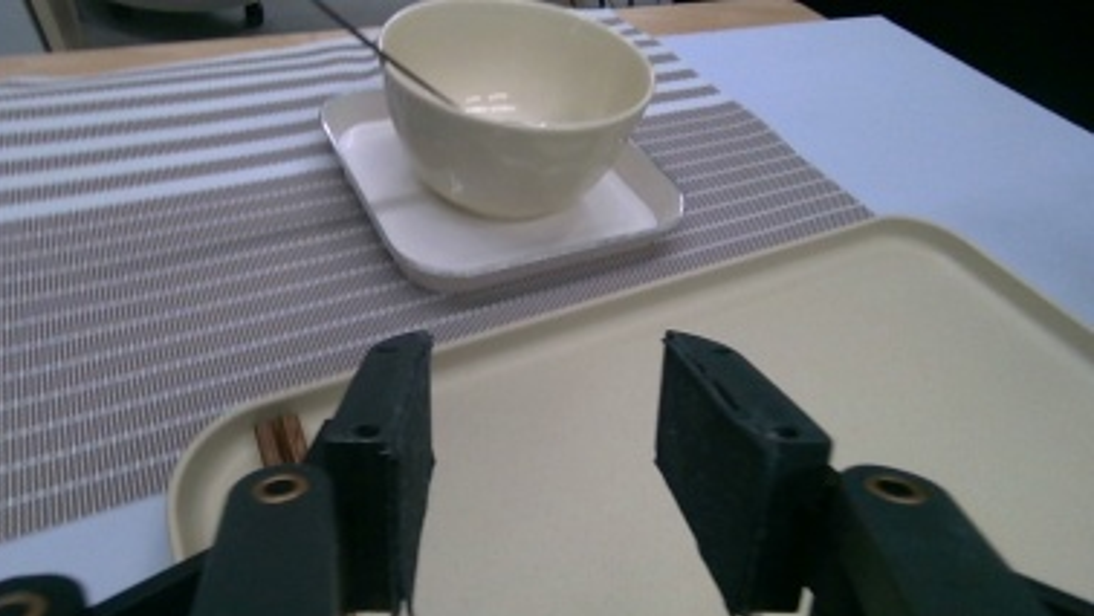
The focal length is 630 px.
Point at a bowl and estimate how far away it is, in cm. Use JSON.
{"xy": [545, 79], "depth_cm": 32.1}
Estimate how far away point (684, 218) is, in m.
0.325
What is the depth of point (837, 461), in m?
0.233
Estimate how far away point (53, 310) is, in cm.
23.7
